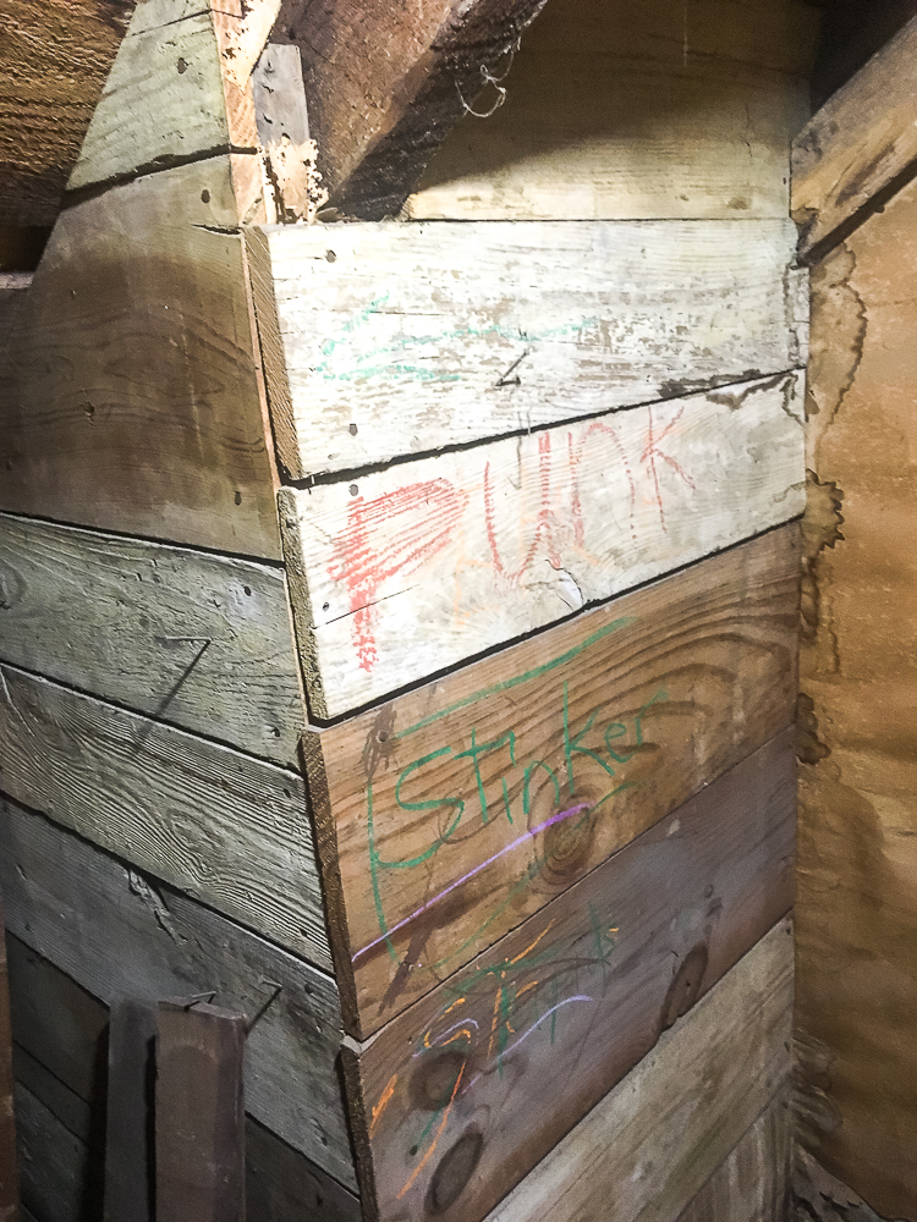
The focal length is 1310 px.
[request] What's the distance between the brown stained plank at (537,769) and the purple chalk line at (471,875)?
a) 4.9 centimetres
b) 9.2 centimetres
[reply] b)
[request] Quick one: is the brown stained plank at (537,769) under 40 centimetres wide?
a) Yes
b) No
[reply] a)
[request] How much jaw opening does the purple chalk line at (471,875) require, in centimeters?
[reply] 0.4 centimetres.
